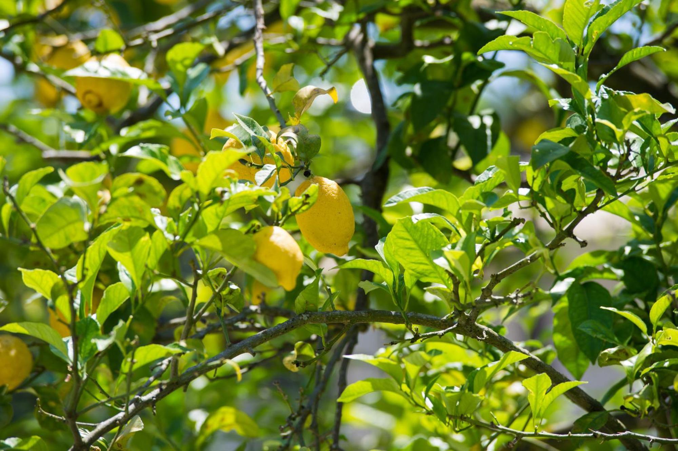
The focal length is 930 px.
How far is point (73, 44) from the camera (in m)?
1.669
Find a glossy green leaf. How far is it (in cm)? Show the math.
Location: (368, 388)
Opposite edges: (337, 399), (397, 383)
Span in pixels = sqrt((397 - 337)**2 + (399 - 383)**2) = 62 px
Actual span ~ 6.8 cm
Distance from the camera = focal length * actual span / span in pixels = 930 * 6.8 / 62 = 102.0 cm
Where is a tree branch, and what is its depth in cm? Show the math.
Location: (356, 320)
Opposite edges: (83, 442), (636, 437)
Span in pixels = sqrt((636 - 83)**2 + (442 - 437)**2) = 553 px
Actual span ~ 55.2 cm
Distance from the camera = focal length * actual span / span in pixels = 930 * 55.2 / 553 = 92.8 cm
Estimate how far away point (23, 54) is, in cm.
152.8
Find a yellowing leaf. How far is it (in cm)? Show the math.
Location: (228, 424)
Opposite edges: (202, 425), (255, 423)
Span in pixels = sqrt((255 - 202)**2 + (425 - 423)**2) = 53 px
Actual span ~ 7.6 cm
Distance from the camera = focal length * actual span / span in pixels = 930 * 7.6 / 53 = 133.4 cm
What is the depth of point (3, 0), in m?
1.624
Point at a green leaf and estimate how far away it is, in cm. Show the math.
Location: (114, 72)
Opposite edges: (65, 72), (161, 85)
Span in pixels = sqrt((161 - 65)**2 + (85 - 72)**2) = 97 px
Actual span ~ 12.9 cm
Distance from the camera = focal length * actual span / span in pixels = 930 * 12.9 / 97 = 123.7 cm
